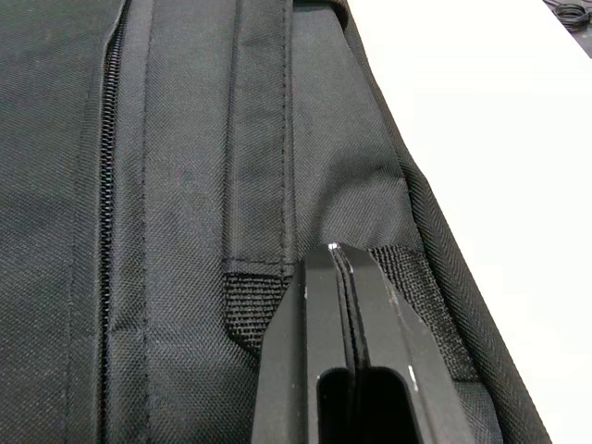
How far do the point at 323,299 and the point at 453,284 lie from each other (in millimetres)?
49

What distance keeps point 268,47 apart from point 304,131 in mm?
40

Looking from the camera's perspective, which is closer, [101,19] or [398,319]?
[398,319]

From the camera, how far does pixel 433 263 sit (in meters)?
0.10

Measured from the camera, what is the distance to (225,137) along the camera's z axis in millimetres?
110

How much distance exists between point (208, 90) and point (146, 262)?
62 millimetres

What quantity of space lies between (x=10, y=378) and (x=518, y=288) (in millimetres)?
141

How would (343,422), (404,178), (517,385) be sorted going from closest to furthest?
(343,422), (517,385), (404,178)

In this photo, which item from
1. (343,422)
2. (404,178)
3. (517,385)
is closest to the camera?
(343,422)

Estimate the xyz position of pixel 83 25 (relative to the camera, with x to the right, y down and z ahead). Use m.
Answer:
(-0.078, -0.072, 0.131)

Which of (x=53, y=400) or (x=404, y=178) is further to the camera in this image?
(x=404, y=178)

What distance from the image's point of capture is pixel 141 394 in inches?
2.93

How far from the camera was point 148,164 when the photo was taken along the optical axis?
0.10 metres

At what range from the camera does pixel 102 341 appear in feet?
0.25

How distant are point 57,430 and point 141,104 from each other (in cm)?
8.8

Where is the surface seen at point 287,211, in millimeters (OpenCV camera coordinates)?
(-3, -3, 103)

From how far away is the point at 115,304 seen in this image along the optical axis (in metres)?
0.08

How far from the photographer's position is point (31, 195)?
97 millimetres

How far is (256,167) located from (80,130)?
0.173 feet

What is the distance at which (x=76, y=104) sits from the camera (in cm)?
11.1

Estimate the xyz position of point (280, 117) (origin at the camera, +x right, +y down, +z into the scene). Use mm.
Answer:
(-5, -33, 118)

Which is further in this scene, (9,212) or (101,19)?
(101,19)

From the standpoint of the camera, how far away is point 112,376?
7.5 centimetres
